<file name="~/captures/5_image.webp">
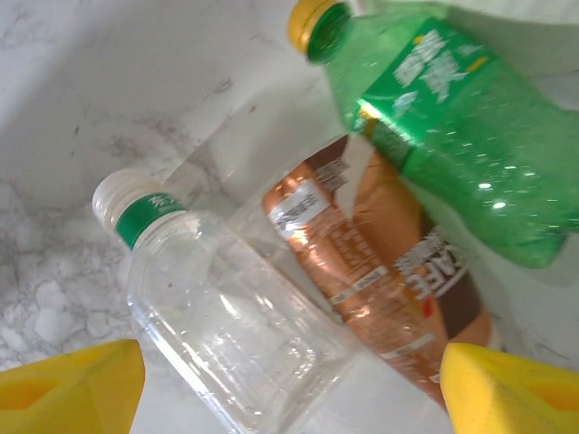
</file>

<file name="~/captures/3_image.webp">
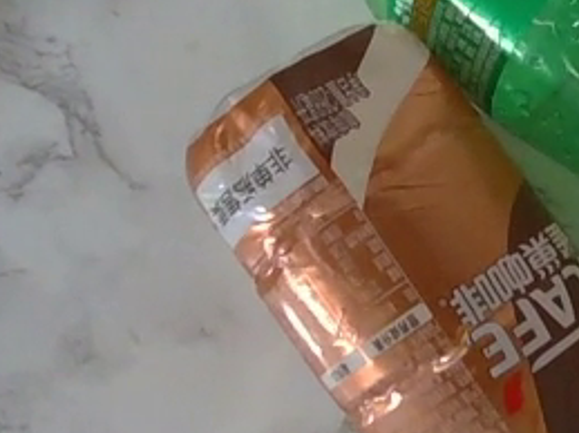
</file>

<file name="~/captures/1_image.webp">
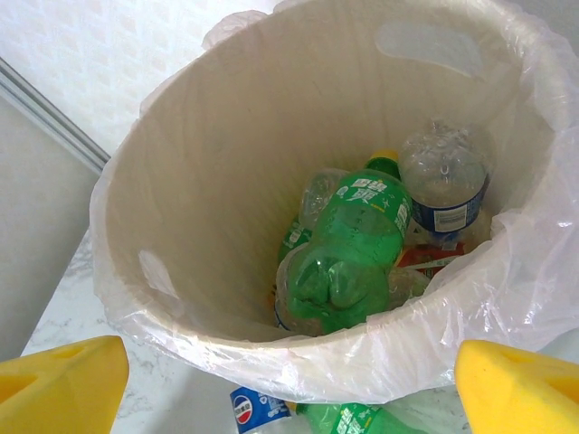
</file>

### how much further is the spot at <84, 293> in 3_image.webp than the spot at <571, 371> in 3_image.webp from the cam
0.084 m.

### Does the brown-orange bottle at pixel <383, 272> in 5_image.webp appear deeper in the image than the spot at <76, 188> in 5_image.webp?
No.

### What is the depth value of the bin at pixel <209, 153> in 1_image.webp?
0.314 m.

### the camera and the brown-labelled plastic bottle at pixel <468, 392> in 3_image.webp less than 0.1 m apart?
No.

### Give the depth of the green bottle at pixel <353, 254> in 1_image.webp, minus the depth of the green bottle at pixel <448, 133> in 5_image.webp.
0.069 m.

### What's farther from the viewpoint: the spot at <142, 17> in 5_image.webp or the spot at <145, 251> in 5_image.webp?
The spot at <142, 17> in 5_image.webp.

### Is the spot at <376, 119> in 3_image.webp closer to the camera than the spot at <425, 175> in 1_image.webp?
Yes.

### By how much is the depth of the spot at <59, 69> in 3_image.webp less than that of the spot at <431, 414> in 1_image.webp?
0.092 m.

